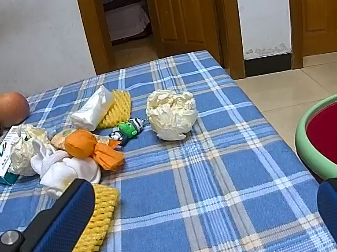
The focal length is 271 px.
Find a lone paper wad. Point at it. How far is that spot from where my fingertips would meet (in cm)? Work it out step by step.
Where the fingertips would meet: pixel (206, 178), depth ~ 12.9 cm
Lone paper wad: pixel (171, 112), depth ~ 30.0 cm
Forward = object depth - fingertip depth = 30.0 - 12.9 = 17.1 cm
Right of the fingertips ~ -3.8 cm
Down from the fingertips ~ -2.6 cm
Total distance = sqrt(forward**2 + right**2 + down**2) = sqrt(17.1**2 + (-3.8)**2 + (-2.6)**2) = 17.7 cm
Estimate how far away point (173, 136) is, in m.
0.30
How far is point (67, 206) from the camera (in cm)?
8.3
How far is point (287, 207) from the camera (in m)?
0.20
